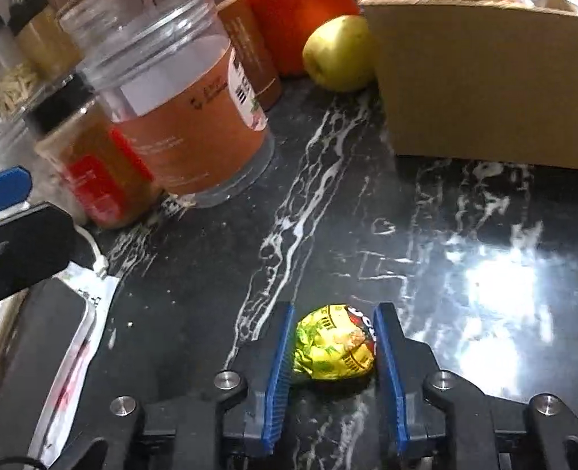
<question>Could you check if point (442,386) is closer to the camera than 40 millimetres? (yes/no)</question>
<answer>No.</answer>
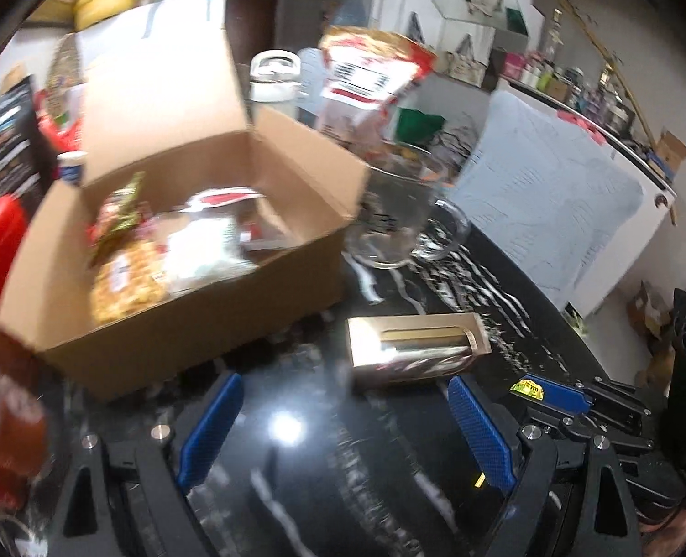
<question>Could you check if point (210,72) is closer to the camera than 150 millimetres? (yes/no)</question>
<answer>No.</answer>
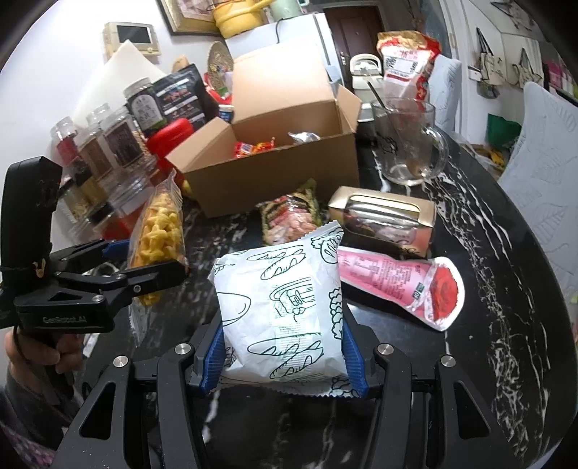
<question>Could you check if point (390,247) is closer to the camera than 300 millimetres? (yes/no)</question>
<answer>Yes.</answer>
